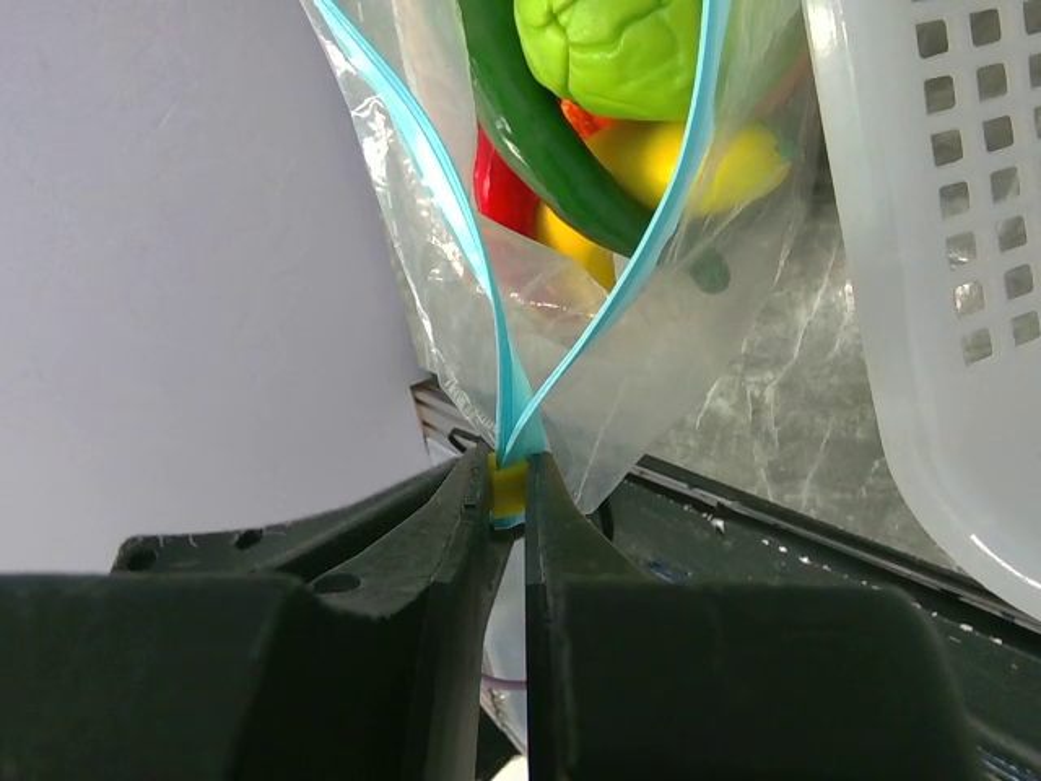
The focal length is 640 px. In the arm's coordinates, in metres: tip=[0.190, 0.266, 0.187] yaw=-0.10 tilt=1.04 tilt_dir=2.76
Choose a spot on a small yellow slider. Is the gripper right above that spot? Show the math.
Small yellow slider: at (508, 485)
Spot straight below the gripper: (951, 284)
Gap right in the picture ≈ 0.008 m, ignoring height (the point only appears left of the landing spot because of the viewpoint)
Gap up in the picture ≈ 0.003 m
Picture right, in the arm's axes = (cos(yaw), sin(yaw)) = (cos(-0.10), sin(-0.10)) = (0.995, -0.100)
Picture up, in the arm's axes = (-sin(yaw), cos(yaw)) = (0.100, 0.995)
Move = gap right × picture right + gap up × picture up = 0.008 × (0.995, -0.100) + 0.003 × (0.100, 0.995) = (0.008, 0.002) m
Target = tip + move = (0.190, 0.266) + (0.008, 0.002) = (0.198, 0.268) m
Length of the move = √(0.008² + 0.002²) = 0.008 m
Lined up (within 0.02 m)? 0.008 < 0.02, so yes
